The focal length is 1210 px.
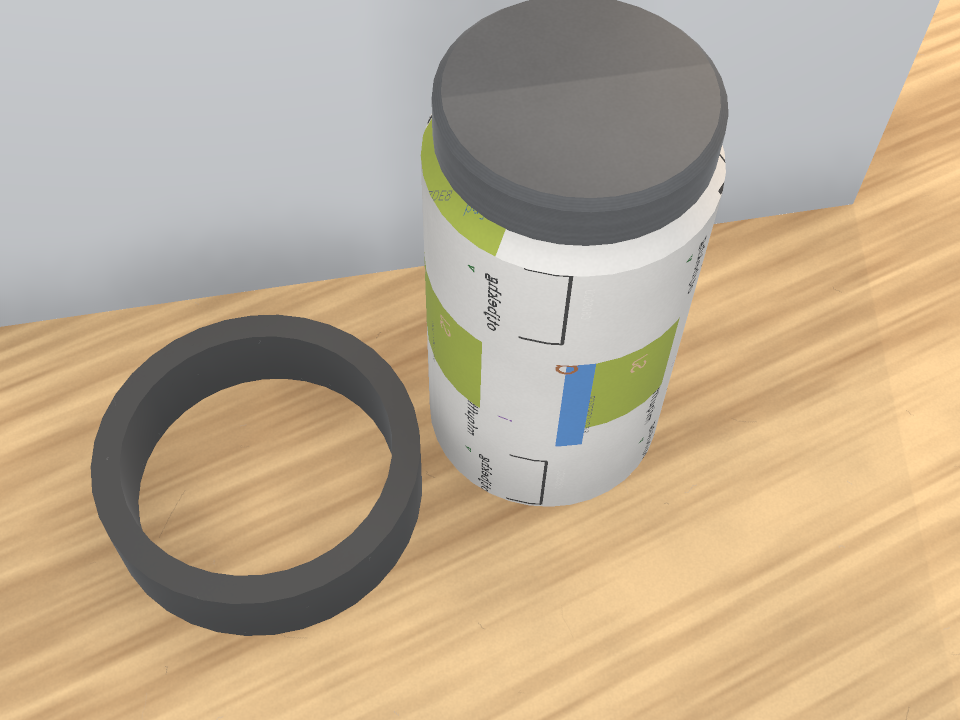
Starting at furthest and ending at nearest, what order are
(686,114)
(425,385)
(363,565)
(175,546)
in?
(425,385) → (175,546) → (363,565) → (686,114)

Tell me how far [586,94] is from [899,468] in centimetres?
17.5

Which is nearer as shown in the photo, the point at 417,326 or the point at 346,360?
the point at 346,360

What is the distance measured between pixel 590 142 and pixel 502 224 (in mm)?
25

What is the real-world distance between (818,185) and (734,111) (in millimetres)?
57

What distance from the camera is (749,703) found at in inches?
12.95

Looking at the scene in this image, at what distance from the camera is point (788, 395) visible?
382mm

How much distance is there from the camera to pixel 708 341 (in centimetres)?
39.2

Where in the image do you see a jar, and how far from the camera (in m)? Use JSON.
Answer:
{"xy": [564, 239], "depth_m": 0.253}

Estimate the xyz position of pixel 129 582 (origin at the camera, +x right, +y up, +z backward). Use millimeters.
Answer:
(-99, -63, -345)

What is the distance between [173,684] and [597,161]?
185 millimetres

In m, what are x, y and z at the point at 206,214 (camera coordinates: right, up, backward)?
(-0.082, 0.044, -0.365)

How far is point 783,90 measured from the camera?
368mm

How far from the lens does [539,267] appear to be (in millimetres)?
259

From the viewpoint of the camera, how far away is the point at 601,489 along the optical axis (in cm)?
35.2

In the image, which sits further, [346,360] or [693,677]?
[346,360]

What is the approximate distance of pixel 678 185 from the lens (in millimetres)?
248

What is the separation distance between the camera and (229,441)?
1.213 feet
